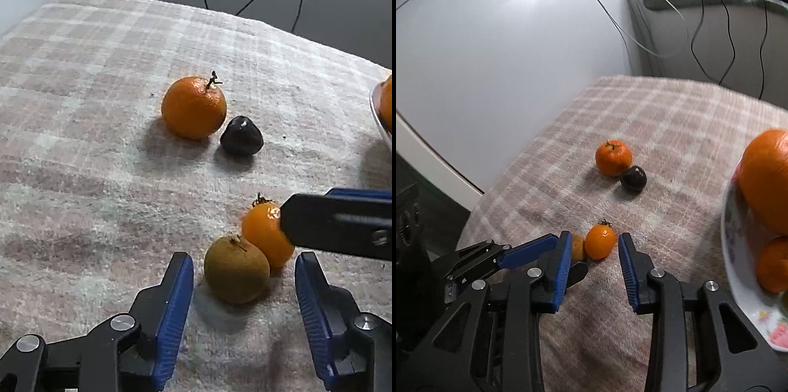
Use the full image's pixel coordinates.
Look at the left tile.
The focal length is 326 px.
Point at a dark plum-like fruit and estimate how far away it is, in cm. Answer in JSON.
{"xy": [241, 138], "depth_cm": 18.1}
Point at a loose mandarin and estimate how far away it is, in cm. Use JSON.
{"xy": [194, 107], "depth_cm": 17.0}
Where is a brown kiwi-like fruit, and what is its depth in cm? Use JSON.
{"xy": [236, 270], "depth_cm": 11.7}
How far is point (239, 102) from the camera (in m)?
0.23
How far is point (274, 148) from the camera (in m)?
0.20
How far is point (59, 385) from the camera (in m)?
0.06
